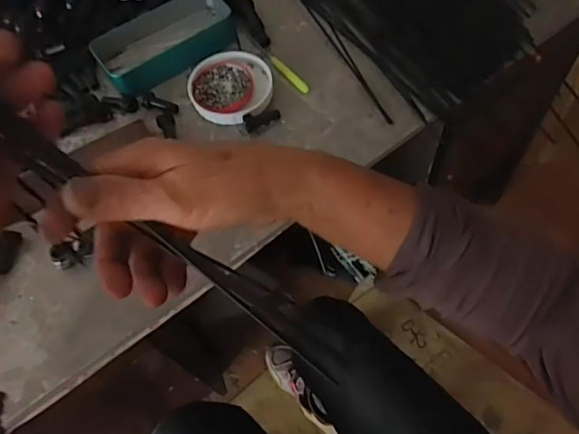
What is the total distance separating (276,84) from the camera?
559 millimetres

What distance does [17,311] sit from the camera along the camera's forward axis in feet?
1.512

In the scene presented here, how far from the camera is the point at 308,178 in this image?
27.5 cm

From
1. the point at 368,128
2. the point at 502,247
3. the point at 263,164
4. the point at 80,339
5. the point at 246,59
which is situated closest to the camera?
the point at 263,164

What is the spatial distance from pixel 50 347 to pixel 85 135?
22.8 centimetres

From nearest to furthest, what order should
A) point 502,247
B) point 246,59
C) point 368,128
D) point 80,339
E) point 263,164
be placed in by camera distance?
point 263,164 < point 502,247 < point 80,339 < point 368,128 < point 246,59

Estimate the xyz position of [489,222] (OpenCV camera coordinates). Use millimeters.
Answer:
(129, 4, 307)

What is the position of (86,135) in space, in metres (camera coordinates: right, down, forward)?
(-0.216, -0.088, 0.554)

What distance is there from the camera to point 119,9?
631 mm

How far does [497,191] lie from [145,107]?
1.031 m

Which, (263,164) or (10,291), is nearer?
(263,164)

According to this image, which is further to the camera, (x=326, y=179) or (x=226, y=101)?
(x=226, y=101)

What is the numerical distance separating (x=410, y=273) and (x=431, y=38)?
14.50 inches

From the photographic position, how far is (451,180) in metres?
0.919

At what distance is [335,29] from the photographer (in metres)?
0.587

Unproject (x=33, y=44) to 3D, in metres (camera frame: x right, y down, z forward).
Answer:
(-0.295, -0.200, 0.605)

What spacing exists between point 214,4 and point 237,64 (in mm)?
102

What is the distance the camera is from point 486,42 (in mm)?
551

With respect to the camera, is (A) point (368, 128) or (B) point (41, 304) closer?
(B) point (41, 304)

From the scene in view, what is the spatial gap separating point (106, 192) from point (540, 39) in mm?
549

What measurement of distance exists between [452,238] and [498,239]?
3.6cm

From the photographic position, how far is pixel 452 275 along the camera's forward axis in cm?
30.7

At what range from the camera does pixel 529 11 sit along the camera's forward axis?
0.588 meters
